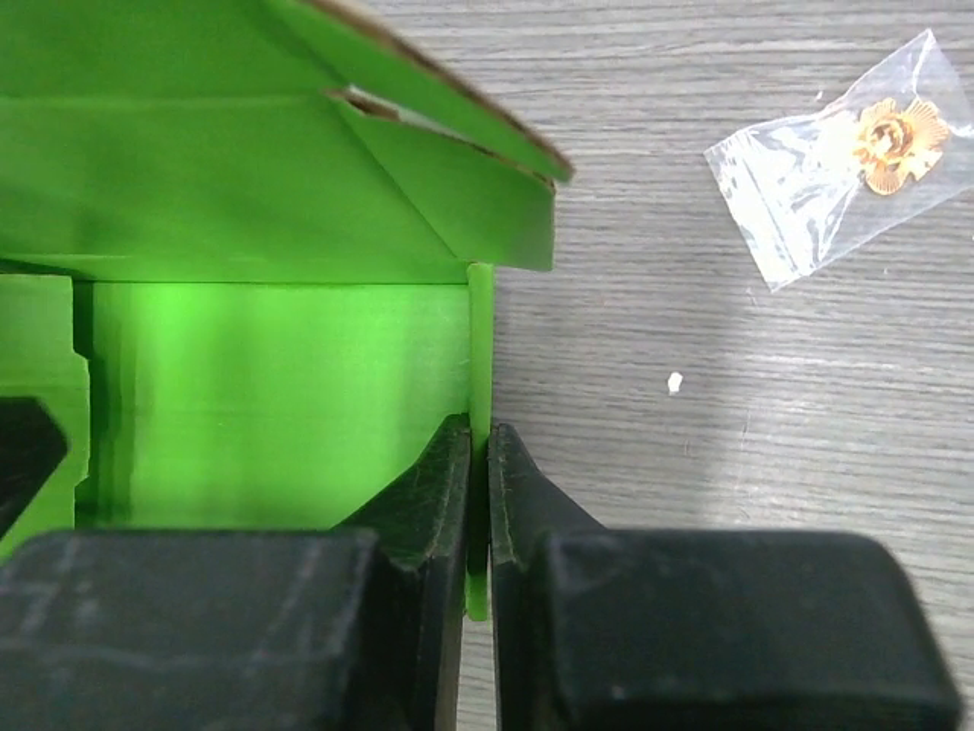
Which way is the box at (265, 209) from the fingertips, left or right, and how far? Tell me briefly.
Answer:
Maybe 3.7 centimetres to the left.
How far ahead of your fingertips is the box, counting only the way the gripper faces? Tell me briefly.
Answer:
0.6 centimetres more.
